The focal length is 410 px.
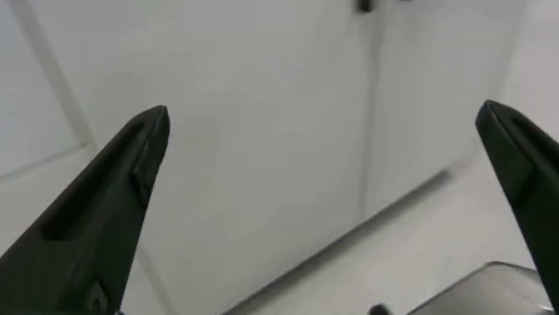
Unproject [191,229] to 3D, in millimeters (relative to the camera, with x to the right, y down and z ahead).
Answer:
(-120, 97, 562)

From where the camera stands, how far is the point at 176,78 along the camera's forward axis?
0.429m

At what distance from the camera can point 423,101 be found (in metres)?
0.718

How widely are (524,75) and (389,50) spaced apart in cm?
96.5

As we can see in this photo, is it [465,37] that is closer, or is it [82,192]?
[82,192]

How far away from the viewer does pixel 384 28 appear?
56.4 centimetres

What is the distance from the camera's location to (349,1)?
504 mm

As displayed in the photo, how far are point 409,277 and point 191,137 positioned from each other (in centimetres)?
59.7

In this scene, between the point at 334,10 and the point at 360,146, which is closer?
the point at 334,10

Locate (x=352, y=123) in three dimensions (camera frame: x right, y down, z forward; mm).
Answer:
(115, -53, 641)

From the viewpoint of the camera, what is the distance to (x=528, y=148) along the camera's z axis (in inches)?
4.04

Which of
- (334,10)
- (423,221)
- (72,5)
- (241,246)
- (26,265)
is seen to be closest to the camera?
(26,265)

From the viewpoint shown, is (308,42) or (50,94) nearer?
(50,94)

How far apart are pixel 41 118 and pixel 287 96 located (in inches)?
10.89

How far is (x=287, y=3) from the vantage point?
0.455 meters

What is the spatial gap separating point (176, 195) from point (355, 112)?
11.54 inches

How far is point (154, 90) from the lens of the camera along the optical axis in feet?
1.389

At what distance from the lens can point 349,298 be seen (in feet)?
2.728

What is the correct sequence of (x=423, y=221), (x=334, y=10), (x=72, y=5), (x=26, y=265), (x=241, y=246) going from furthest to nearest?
1. (x=423, y=221)
2. (x=241, y=246)
3. (x=334, y=10)
4. (x=72, y=5)
5. (x=26, y=265)

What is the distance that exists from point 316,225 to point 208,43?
1.377ft

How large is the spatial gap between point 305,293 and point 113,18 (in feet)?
2.153

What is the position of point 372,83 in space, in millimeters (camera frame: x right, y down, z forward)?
(142, -112, 616)

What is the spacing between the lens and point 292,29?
478 millimetres
